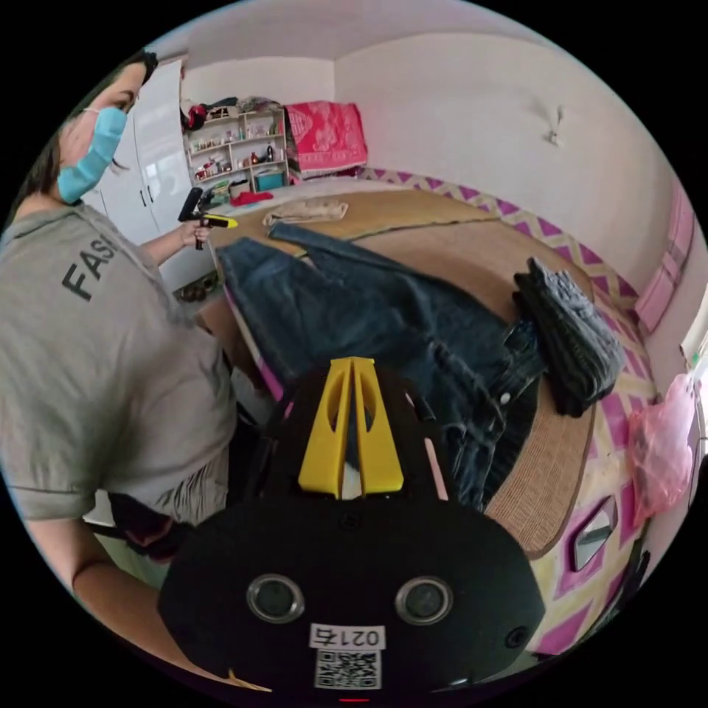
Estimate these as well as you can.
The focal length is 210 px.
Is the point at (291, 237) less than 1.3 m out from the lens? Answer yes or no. yes
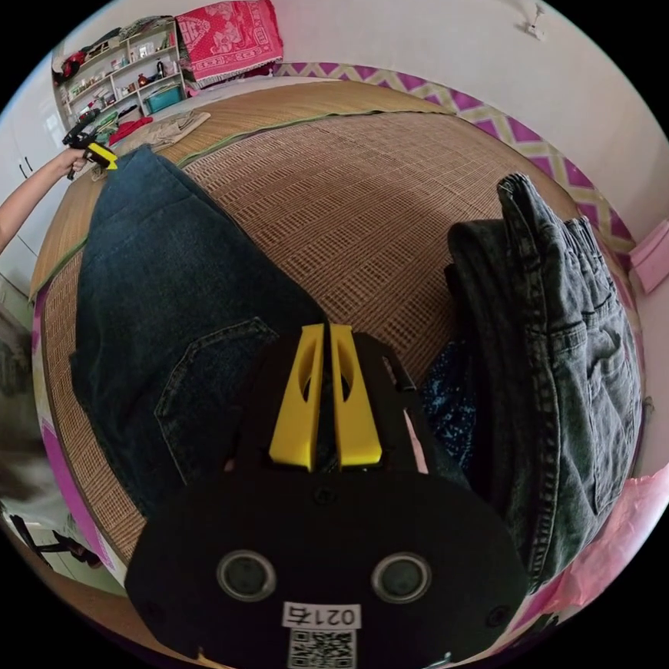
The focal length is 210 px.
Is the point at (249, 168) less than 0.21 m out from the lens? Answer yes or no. no
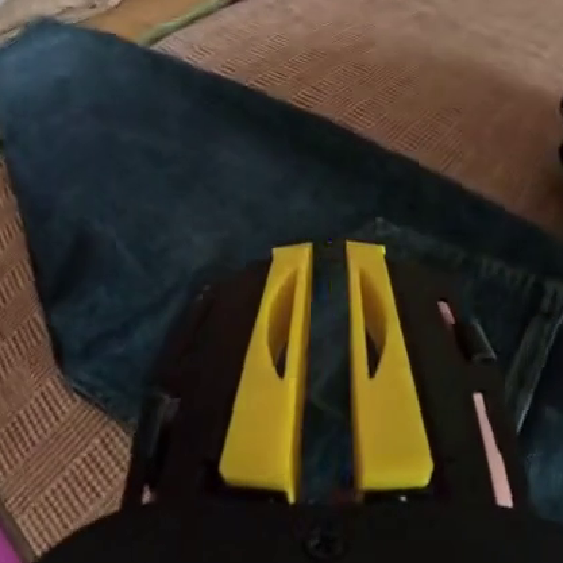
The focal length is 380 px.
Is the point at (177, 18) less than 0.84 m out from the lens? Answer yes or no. yes
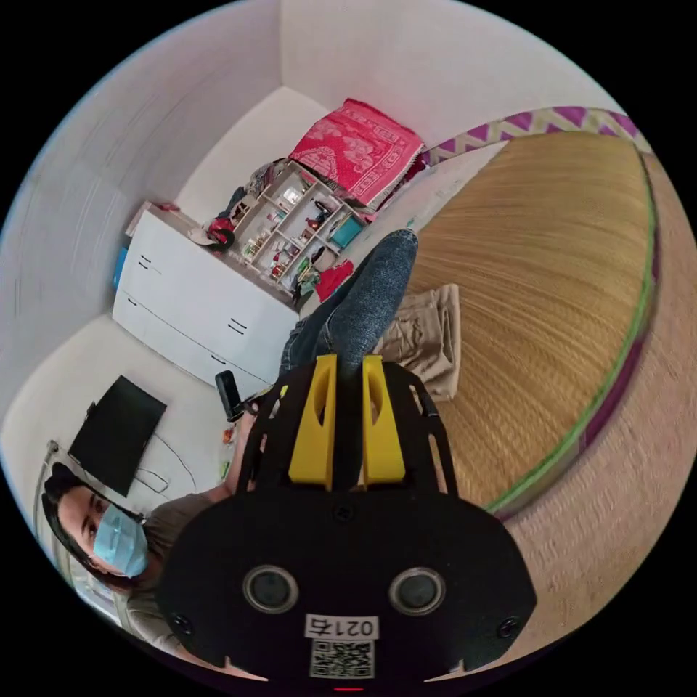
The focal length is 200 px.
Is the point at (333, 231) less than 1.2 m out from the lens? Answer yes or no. no
